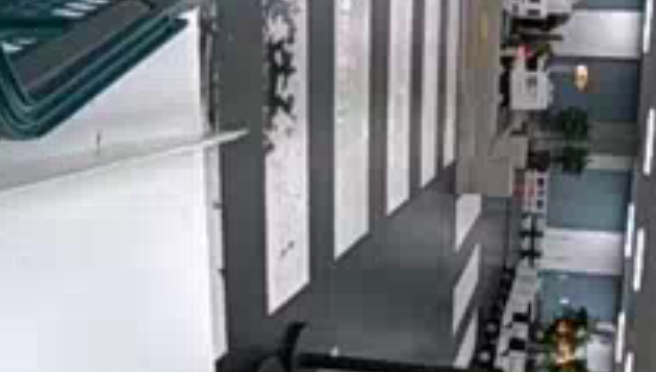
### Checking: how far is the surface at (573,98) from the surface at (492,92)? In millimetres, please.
5571

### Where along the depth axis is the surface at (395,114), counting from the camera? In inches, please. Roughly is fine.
165

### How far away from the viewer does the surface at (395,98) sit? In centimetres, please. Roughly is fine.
416

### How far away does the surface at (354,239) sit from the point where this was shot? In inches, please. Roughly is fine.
141

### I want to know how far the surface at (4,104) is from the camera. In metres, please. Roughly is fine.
0.23

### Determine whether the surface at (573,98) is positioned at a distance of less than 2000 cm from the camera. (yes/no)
yes

